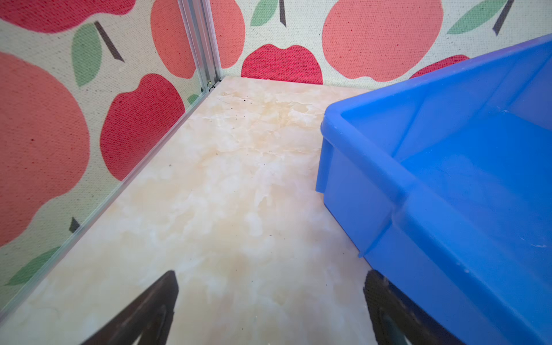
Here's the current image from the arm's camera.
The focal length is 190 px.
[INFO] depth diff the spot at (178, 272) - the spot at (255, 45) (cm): -23.9
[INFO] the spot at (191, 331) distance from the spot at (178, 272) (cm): 4.2
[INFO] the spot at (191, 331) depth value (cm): 13.5
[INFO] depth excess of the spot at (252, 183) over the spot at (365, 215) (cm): 8.7
